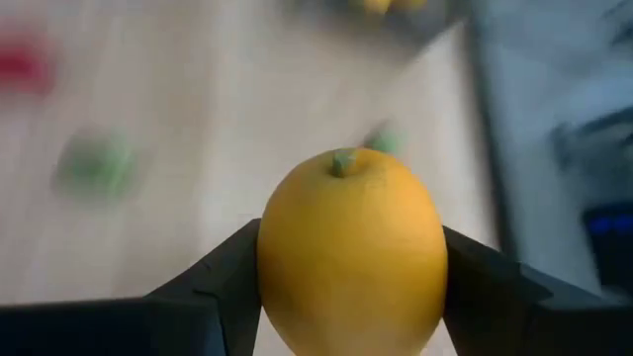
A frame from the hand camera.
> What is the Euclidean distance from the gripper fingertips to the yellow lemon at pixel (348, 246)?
Close to 36 millimeters.
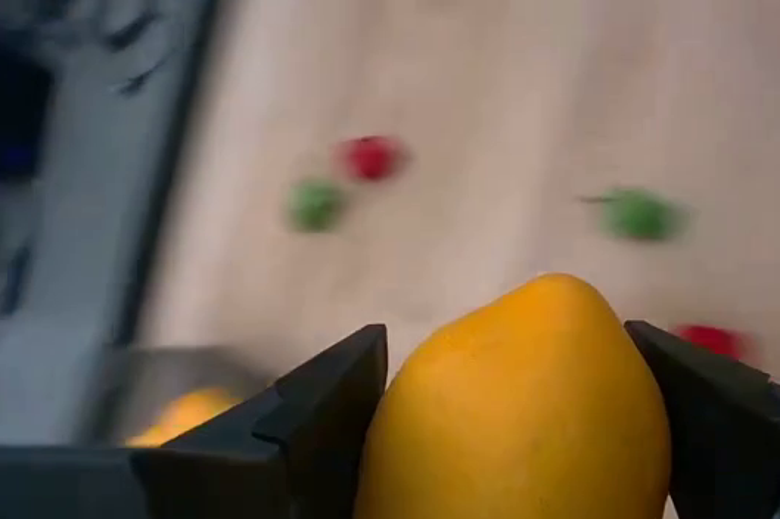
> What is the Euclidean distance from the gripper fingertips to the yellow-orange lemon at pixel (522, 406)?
Close to 39 millimeters.
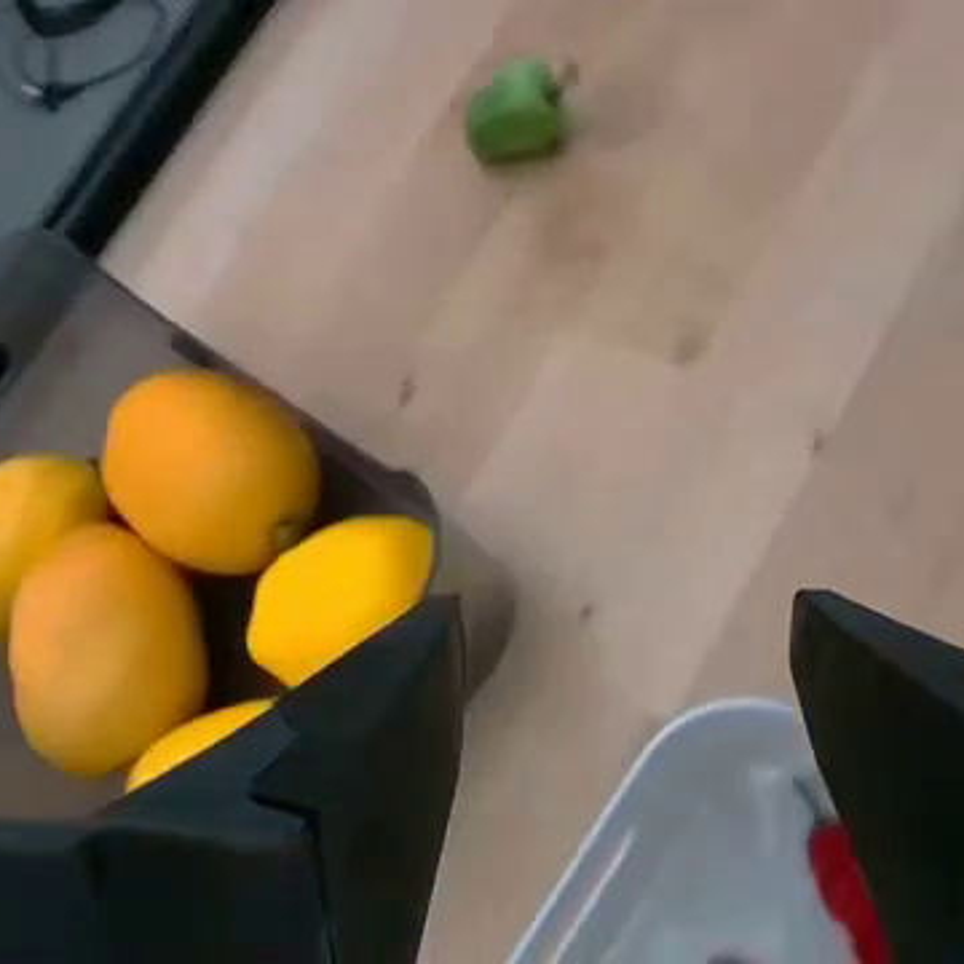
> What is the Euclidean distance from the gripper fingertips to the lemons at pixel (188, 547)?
Close to 190 millimeters.
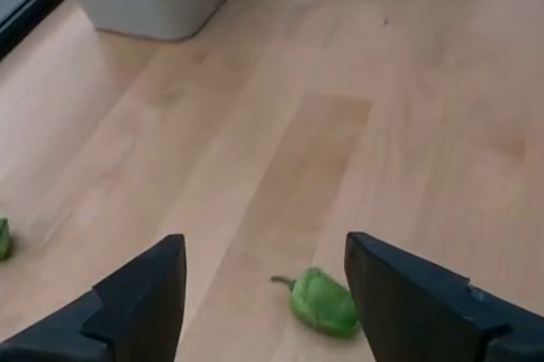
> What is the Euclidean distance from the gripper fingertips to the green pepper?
Close to 103 millimeters.
